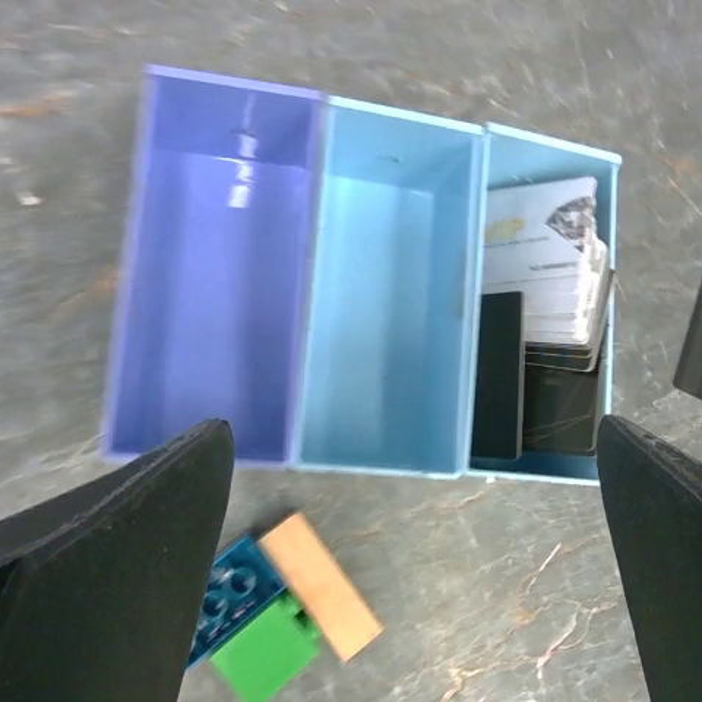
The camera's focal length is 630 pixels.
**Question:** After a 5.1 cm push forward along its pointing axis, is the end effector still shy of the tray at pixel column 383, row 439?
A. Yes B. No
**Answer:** A

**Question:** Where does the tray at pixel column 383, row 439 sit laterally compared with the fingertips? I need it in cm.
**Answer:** 1.7 cm to the left

